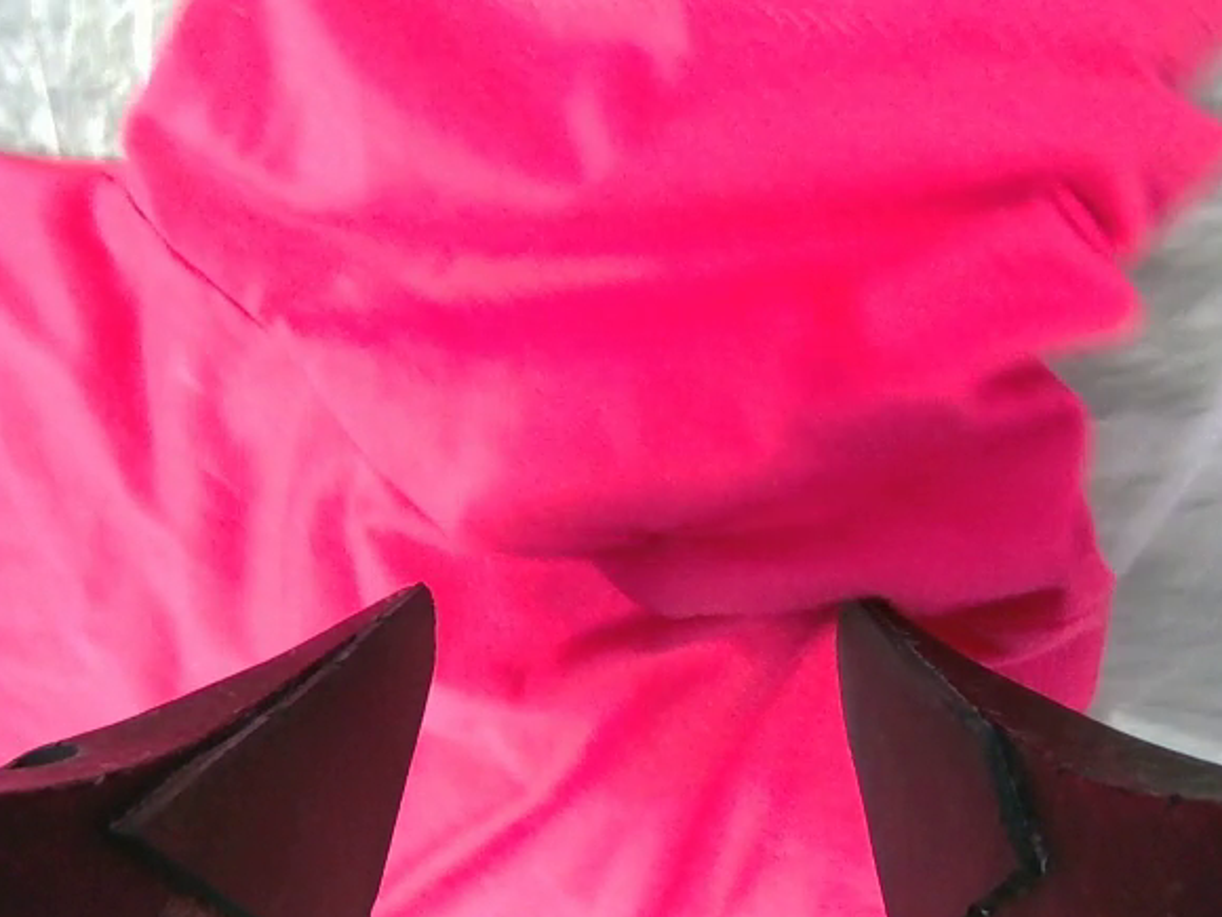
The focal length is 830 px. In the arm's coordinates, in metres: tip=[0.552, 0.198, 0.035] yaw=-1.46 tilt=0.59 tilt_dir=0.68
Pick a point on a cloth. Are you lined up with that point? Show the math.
Cloth: at (628, 325)
Going straight down, the gripper lands at: (646, 587)
Gap right in the image ≈ -0.003 m
Gap up in the image ≈ 0.050 m
Image right, in the arm's axes = (cos(yaw), sin(yaw)) = (cos(-1.46), sin(-1.46)) = (0.111, -0.994)
Image up, in the arm's axes = (-sin(yaw), cos(yaw)) = (0.994, 0.111)
Move = gap right × image right + gap up × image up = -0.003 × (0.111, -0.994) + 0.050 × (0.994, 0.111) = (0.049, 0.009) m
Goal = tip + move = (0.552, 0.198) + (0.049, 0.009) = (0.601, 0.207) m
Distance to move = √(0.049² + 0.009²) = 0.050 m
Lined up (within 0.02 m)? 0.050 ≥ 0.02, so no
